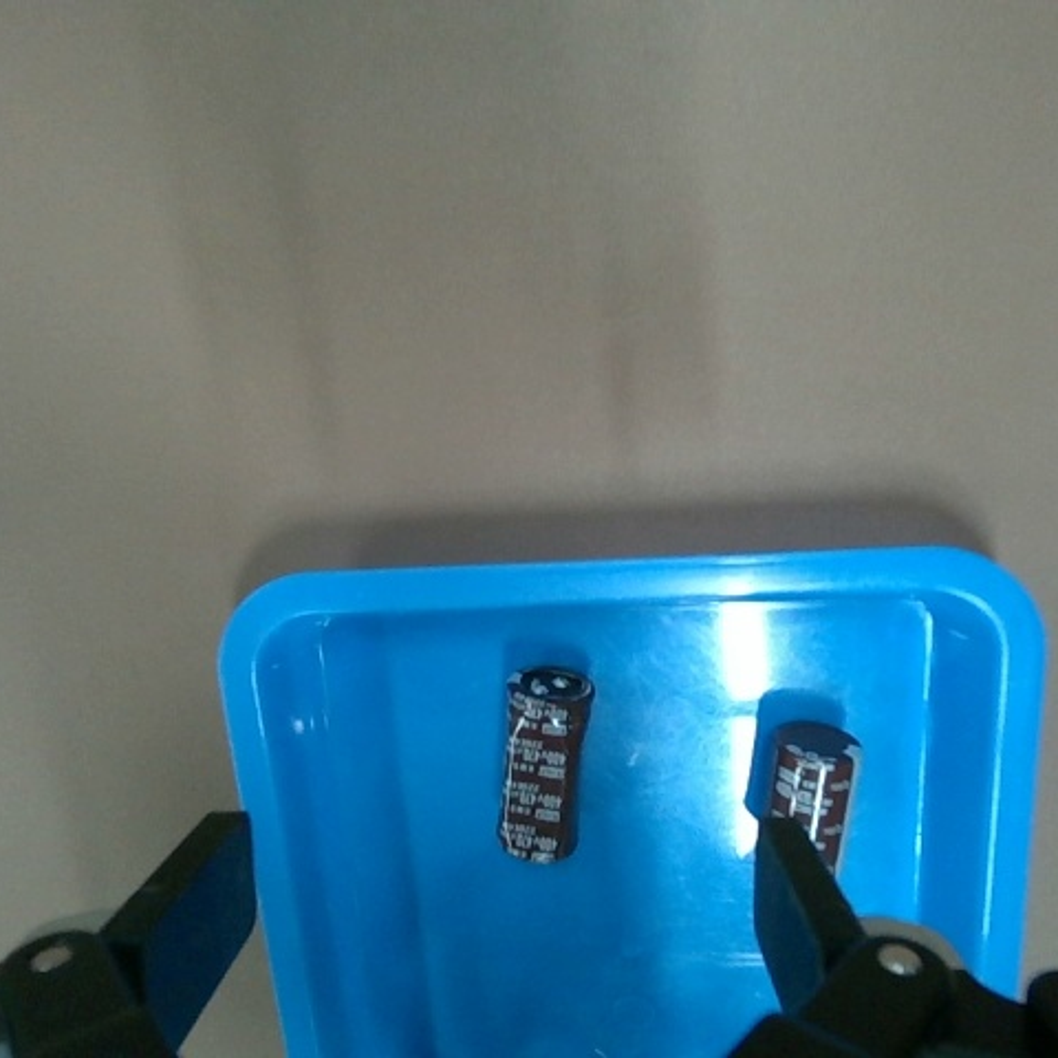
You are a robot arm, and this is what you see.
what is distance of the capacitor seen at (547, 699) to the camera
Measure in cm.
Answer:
27.6
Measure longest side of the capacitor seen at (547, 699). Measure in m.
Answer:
0.066
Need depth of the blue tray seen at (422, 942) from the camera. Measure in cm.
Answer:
33.6
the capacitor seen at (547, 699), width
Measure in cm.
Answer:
2.4
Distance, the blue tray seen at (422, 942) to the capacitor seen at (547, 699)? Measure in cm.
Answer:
13.3
